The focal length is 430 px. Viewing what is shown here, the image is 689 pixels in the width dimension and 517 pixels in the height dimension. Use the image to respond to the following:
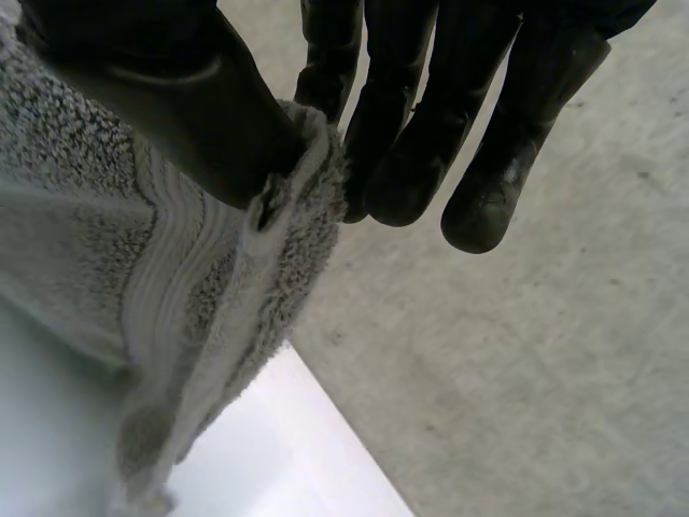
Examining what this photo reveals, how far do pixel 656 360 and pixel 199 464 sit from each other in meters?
0.568

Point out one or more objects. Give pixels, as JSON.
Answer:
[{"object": "towel", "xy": [109, 260]}]

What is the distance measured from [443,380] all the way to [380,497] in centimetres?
19.2

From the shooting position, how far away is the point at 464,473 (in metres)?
0.627

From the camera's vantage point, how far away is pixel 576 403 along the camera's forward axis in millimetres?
577

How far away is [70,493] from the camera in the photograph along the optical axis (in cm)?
31.3

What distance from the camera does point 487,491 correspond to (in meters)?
0.616

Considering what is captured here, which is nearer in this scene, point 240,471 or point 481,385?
point 240,471

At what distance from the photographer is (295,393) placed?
64.0 cm

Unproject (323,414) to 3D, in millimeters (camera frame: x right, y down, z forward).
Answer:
(-27, 247, 657)

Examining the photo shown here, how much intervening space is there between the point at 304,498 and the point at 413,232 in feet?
1.297

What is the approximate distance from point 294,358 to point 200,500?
32.6cm

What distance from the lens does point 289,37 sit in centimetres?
74.6

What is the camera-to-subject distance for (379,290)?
681 mm

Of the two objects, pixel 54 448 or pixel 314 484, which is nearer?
pixel 54 448

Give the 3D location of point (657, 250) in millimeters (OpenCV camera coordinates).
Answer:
(412, -6, 547)

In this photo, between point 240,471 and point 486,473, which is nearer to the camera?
point 240,471

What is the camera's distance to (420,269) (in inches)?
25.88
